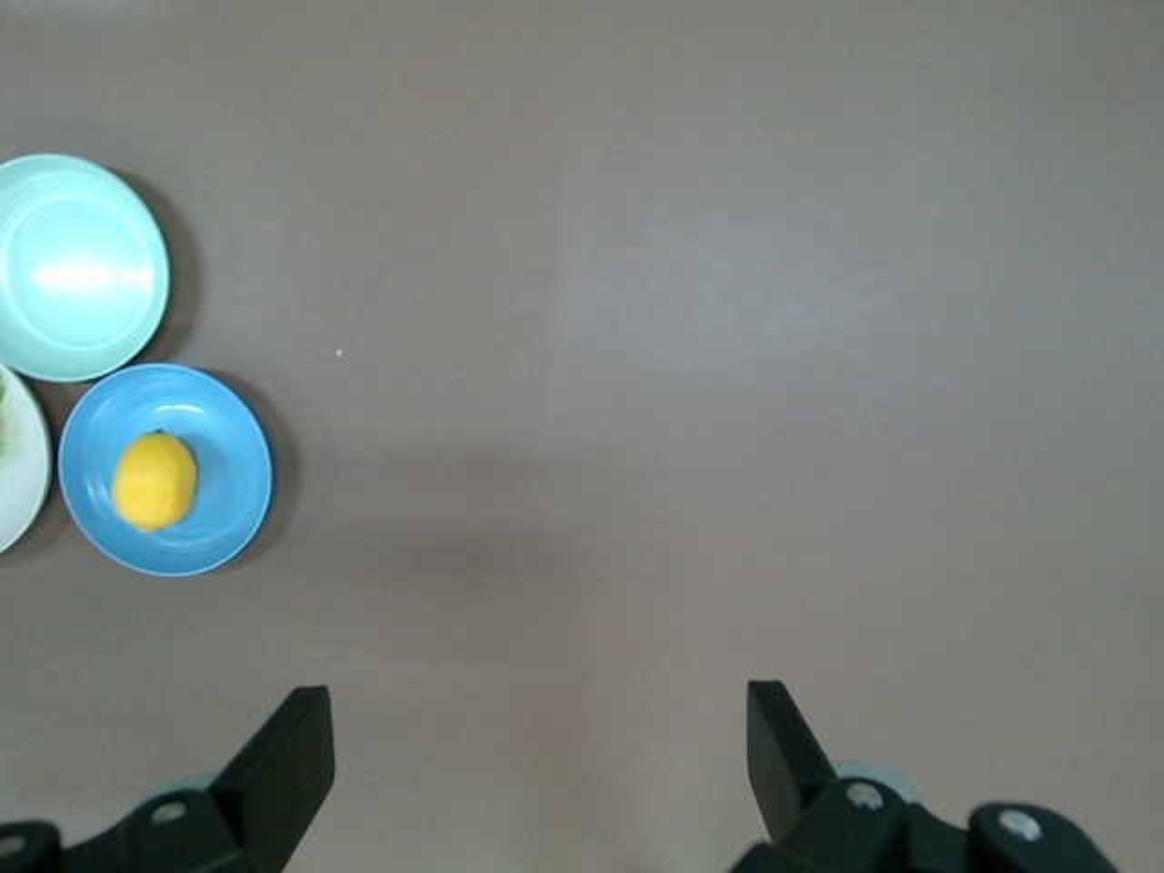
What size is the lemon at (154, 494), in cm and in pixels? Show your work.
True size ~ 8.5 cm
Edges: (154, 433), (154, 530)
Size in the image = 530 - 433 = 97 px
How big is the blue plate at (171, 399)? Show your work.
True size ~ 19.7 cm
Edges: (59, 470), (271, 470)
Size in the image = 271 - 59 = 212 px
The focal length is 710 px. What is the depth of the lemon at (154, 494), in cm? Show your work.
Distance = focal length * true size / size in the image = 710 * 8.5 / 97 = 62.2 cm
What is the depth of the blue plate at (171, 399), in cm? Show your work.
Distance = focal length * true size / size in the image = 710 * 19.7 / 212 = 66.0 cm
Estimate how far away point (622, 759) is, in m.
0.690
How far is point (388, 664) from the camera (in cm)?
68.5
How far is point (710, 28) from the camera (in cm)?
60.4
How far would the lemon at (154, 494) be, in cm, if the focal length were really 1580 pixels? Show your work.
Distance = focal length * true size / size in the image = 1580 * 8.5 / 97 = 138.5 cm
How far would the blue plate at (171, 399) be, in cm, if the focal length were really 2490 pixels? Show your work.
Distance = focal length * true size / size in the image = 2490 * 19.7 / 212 = 231.4 cm
